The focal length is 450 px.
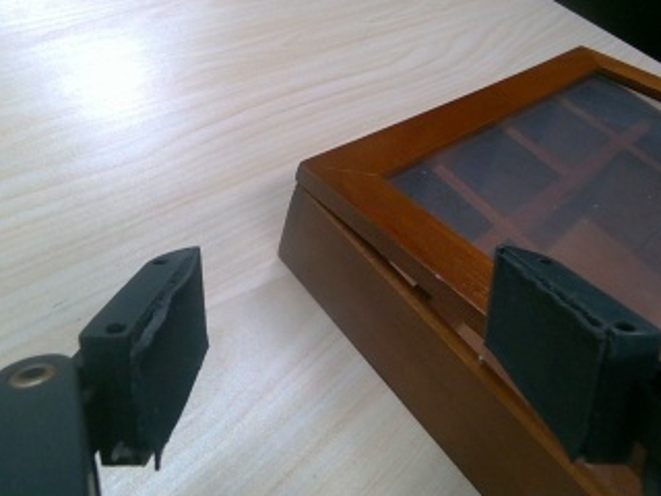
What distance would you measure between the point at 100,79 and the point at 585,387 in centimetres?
29.7

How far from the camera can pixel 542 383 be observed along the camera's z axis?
0.09 meters

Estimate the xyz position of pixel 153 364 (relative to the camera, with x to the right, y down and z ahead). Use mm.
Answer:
(-28, 18, 69)

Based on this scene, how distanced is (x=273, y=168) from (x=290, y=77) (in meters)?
0.10

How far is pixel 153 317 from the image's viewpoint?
0.07 m

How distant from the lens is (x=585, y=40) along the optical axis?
0.50m

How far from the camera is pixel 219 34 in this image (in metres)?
0.33

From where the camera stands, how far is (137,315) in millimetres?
67

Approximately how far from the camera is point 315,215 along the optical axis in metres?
0.19

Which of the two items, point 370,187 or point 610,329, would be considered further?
point 370,187

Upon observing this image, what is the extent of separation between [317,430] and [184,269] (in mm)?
117

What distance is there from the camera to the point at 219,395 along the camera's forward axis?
17.6cm

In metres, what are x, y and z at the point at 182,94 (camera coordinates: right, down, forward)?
(-0.094, -0.098, 0.280)

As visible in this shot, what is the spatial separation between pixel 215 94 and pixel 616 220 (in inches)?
9.38

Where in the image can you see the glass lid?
(612, 174)

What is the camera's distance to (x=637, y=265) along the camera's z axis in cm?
20.6

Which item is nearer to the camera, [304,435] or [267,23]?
[304,435]

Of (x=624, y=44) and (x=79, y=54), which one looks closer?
(x=79, y=54)
